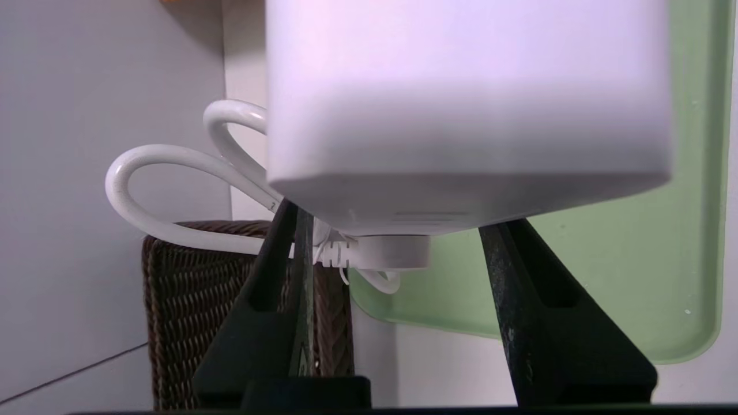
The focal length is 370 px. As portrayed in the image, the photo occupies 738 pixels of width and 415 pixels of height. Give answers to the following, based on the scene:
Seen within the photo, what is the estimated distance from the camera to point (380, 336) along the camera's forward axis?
359mm

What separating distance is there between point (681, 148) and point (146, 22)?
0.455m

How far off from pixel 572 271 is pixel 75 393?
1.336ft

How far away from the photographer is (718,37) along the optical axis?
8.92 inches

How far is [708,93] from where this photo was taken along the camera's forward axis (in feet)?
0.757

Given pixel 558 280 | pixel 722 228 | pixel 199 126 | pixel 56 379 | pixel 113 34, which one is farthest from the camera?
pixel 199 126

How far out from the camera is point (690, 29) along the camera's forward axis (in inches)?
9.16

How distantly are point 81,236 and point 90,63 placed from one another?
146 millimetres

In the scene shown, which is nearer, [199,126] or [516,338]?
[516,338]

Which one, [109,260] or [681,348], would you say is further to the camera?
[109,260]

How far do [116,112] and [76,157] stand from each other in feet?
0.176

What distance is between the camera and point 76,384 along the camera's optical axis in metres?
0.303

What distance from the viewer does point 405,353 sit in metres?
0.347

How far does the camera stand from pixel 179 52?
0.383 m

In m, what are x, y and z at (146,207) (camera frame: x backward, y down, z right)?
(-0.357, -0.002, -0.215)

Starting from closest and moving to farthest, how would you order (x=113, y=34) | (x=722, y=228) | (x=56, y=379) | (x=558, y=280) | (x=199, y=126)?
(x=558, y=280) < (x=722, y=228) < (x=56, y=379) < (x=113, y=34) < (x=199, y=126)

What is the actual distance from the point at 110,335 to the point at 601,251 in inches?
15.99

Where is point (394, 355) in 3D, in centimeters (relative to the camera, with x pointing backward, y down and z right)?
(-35.3, 13.8, 2.4)

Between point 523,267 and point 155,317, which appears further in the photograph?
point 155,317

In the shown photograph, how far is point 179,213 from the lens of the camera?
38.8 cm

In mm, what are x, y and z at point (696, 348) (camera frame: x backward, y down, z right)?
(-242, 91, 215)

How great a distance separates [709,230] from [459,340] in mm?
192

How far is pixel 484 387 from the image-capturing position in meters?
0.313
